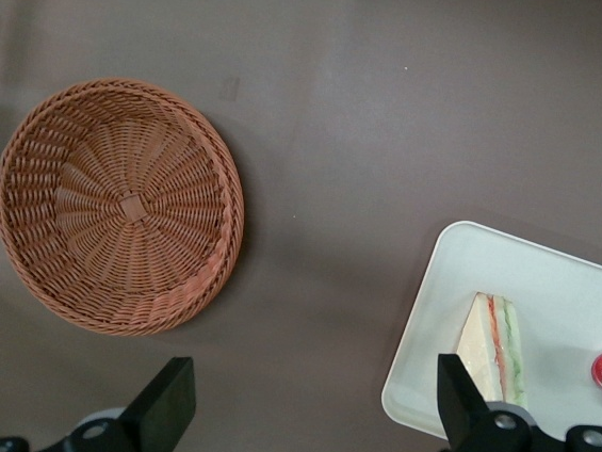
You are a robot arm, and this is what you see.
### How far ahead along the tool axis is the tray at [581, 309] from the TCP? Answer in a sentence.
The along-axis distance from the fingertips to the tray works out to 31.2 centimeters.

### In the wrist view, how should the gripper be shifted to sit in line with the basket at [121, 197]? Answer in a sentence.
For the TCP to aim directly at the basket, the required in-plane correction is 26.3 centimeters to the left and 0.9 centimeters up.

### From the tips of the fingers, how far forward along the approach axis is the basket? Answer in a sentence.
Moving straight along its axis, the tool tip reaches the level of the basket after 35.8 centimeters.

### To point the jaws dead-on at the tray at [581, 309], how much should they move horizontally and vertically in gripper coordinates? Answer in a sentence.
The in-plane displacement from the gripper axis to the tray at [581, 309] amounts to 29.8 centimeters to the right and 12.1 centimeters down.

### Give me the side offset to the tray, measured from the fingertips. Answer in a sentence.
Measured left/right from the fingertips, the tray sits 29.8 centimeters to the right.

